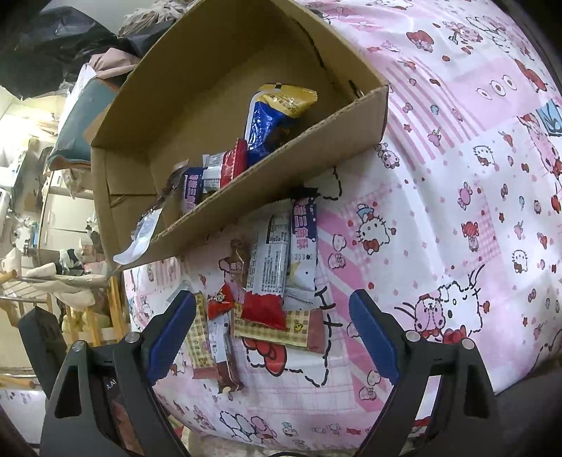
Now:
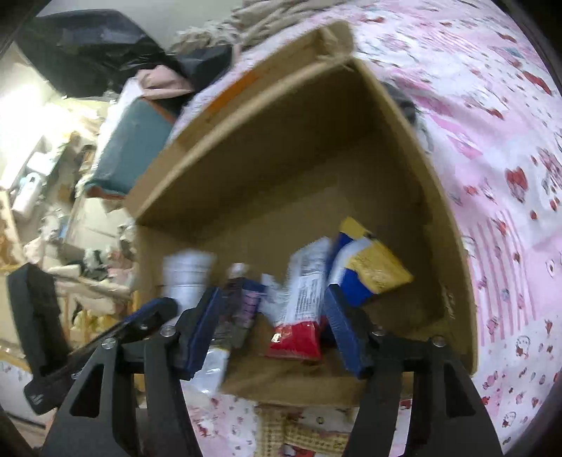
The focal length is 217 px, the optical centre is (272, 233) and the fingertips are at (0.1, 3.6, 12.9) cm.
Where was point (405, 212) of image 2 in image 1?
[313, 70]
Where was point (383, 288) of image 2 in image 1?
[295, 109]
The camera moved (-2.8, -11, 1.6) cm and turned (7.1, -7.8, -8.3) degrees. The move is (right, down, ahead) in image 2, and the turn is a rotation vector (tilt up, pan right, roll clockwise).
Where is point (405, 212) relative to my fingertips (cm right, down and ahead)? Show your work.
Match in image 1: (313, 70)
Lens distortion: too large to triangulate
Depth by eye ≈ 15.7 cm
Right of the camera ≈ 11.2 cm
Down from the camera ≈ -1.8 cm
From the fingertips = (right, down, depth) - fingertips = (11.2, -1.8, 15.7) - (0.1, 3.6, 12.9) = (11.1, -5.4, 2.8) cm
If I closed now, would that point be between the fingertips? no
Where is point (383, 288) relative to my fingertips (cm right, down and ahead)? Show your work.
Match in image 1: (295, 109)
Lens distortion: too large to triangulate
Depth by eye ≈ 13.6 cm
Right of the camera ≈ 7.9 cm
Down from the camera ≈ 3.9 cm
From the fingertips = (right, down, depth) - fingertips = (7.9, 3.9, 13.6) - (0.1, 3.6, 12.9) = (7.8, 0.3, 0.7) cm
If I closed now, would that point be between the fingertips? no
